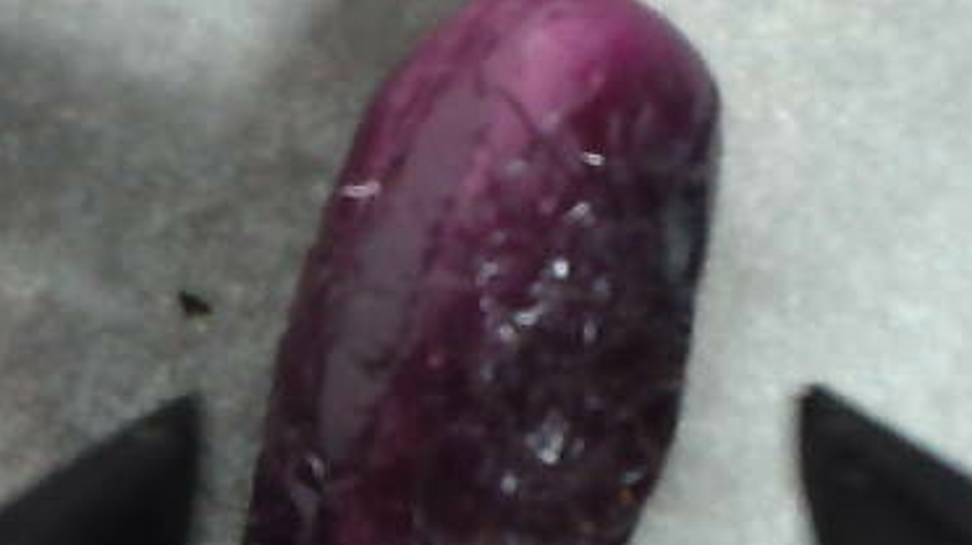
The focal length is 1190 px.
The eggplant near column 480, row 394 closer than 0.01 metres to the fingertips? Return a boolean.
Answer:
false
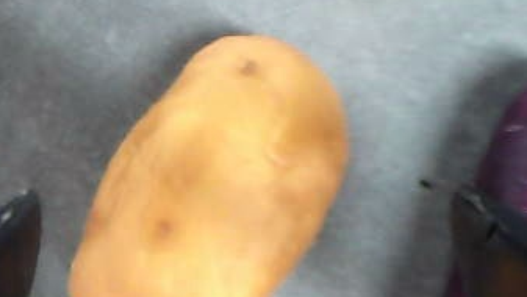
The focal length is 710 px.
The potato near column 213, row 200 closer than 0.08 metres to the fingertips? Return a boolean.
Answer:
true
